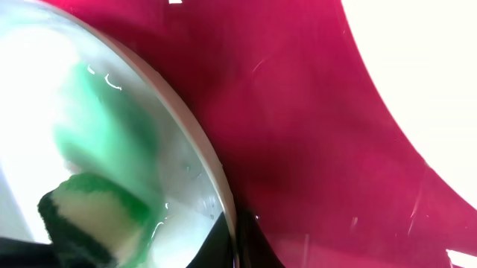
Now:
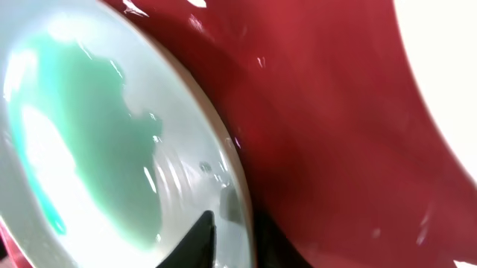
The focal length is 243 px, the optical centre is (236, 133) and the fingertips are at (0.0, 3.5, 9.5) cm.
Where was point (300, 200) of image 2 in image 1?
[277, 191]
